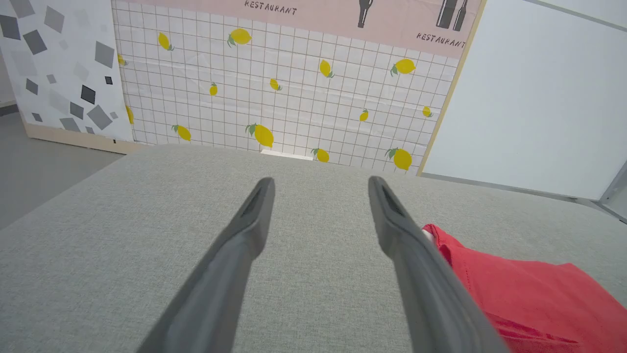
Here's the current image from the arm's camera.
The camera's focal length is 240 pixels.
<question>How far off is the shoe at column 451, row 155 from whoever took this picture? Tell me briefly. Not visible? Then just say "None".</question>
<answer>None</answer>
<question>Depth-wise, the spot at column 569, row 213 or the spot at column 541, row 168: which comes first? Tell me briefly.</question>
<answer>It's the spot at column 569, row 213.</answer>
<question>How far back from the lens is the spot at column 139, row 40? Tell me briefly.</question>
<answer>I'd estimate 85.2 cm.</answer>
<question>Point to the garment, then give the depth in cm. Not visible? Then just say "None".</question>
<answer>column 539, row 294, 22.1 cm</answer>
